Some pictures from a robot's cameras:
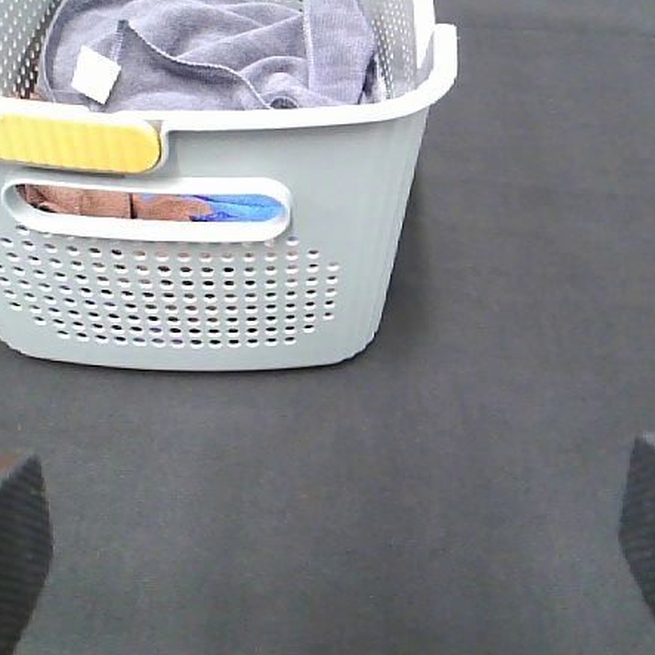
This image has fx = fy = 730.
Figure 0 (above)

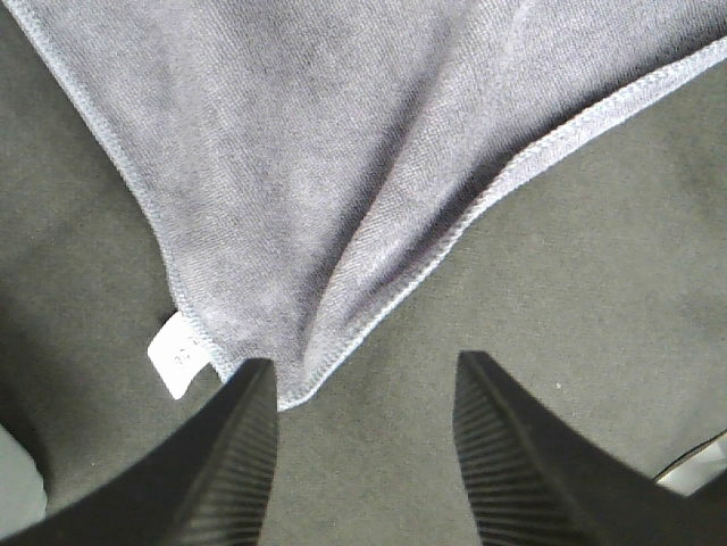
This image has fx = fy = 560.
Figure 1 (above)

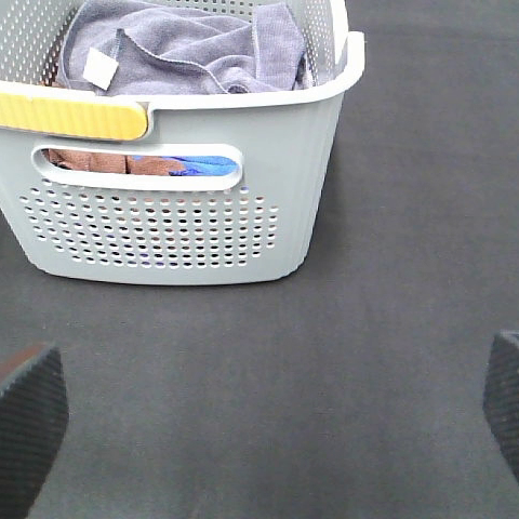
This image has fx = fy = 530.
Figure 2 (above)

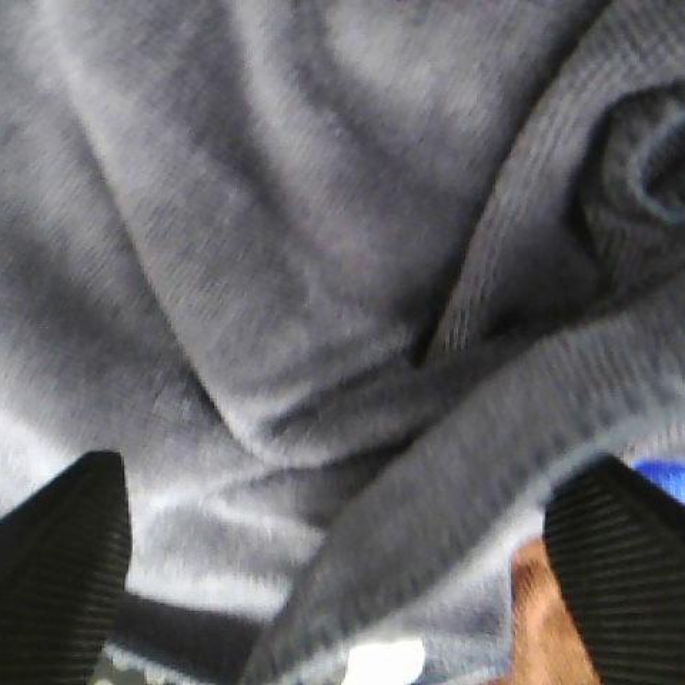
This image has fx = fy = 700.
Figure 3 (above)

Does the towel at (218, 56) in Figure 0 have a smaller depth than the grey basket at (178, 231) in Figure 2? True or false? false
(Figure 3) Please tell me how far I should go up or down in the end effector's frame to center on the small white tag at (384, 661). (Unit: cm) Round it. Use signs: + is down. +5
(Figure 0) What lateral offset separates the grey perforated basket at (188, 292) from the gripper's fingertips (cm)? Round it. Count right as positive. -7
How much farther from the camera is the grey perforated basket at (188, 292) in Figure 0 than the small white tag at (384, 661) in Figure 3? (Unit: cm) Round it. 20
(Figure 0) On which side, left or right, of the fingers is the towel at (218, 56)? left
